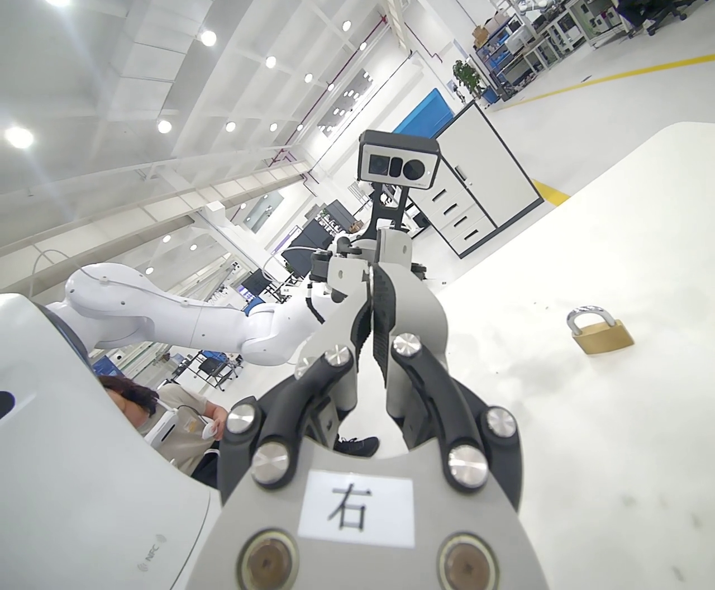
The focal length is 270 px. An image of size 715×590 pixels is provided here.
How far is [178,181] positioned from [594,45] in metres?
6.75

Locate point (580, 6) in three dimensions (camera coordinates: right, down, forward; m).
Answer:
(3.076, -3.717, 3.178)

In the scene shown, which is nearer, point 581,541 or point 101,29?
point 581,541

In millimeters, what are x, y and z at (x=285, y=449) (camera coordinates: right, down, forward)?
(-16, 40, 62)

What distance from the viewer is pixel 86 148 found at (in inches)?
111.47

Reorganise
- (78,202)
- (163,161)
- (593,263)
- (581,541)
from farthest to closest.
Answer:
1. (163,161)
2. (78,202)
3. (593,263)
4. (581,541)

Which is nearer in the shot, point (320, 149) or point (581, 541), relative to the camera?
point (581, 541)

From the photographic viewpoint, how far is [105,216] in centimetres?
347.9

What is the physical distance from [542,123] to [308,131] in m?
4.51

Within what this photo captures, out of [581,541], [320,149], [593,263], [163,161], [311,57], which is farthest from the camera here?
[320,149]

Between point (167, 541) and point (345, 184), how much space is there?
5.78 metres

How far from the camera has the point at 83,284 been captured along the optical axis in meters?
0.41

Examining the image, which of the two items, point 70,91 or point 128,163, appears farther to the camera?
point 128,163

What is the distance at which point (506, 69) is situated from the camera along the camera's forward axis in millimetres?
4497

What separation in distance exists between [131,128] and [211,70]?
4.216ft

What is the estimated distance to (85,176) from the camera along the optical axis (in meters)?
2.98

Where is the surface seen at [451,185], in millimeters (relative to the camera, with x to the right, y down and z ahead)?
(714, -706, 1964)

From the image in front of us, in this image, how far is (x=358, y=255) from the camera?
233 mm

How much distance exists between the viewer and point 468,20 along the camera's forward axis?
4.20m

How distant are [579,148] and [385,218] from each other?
8.934 feet

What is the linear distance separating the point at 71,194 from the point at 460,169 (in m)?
4.27

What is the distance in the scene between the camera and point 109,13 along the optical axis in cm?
205.4

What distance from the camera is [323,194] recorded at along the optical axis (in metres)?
5.68
